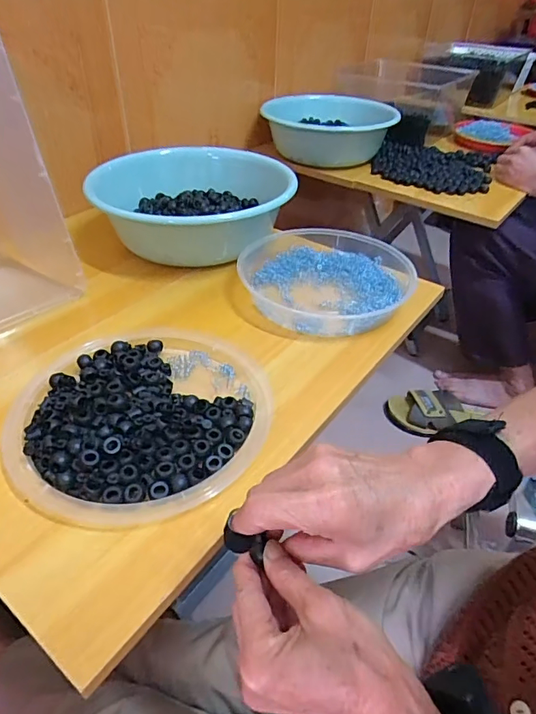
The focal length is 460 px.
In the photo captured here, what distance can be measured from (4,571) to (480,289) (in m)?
0.97

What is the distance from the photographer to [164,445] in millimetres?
401

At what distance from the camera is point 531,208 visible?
0.90 m

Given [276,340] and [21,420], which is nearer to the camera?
[21,420]

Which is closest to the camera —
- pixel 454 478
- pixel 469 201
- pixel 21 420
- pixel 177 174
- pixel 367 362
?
pixel 454 478

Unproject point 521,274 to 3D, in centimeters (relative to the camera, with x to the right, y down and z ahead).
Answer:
(51.9, -16.8, 94.3)

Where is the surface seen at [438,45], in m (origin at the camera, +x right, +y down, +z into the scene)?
(0.629, -1.150, 1.703)

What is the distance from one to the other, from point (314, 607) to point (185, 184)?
2.295 ft

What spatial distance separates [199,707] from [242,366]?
0.36m

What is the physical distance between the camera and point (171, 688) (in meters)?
0.50

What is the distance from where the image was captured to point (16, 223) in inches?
25.01

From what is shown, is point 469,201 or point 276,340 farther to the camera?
point 469,201

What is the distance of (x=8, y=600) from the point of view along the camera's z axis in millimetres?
316

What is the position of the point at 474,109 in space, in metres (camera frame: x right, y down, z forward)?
(0.624, -0.748, 1.396)

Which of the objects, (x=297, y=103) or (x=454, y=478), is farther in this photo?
(x=297, y=103)

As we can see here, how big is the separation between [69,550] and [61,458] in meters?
0.08

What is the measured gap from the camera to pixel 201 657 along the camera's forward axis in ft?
1.60

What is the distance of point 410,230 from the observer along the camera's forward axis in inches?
60.45

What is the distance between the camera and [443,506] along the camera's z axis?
27.2cm

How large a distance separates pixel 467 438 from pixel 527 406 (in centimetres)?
5.8

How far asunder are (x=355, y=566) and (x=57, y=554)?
0.22 m

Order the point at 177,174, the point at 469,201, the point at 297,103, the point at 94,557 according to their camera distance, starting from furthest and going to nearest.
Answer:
the point at 297,103, the point at 469,201, the point at 177,174, the point at 94,557

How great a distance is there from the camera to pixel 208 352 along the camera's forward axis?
0.52 metres
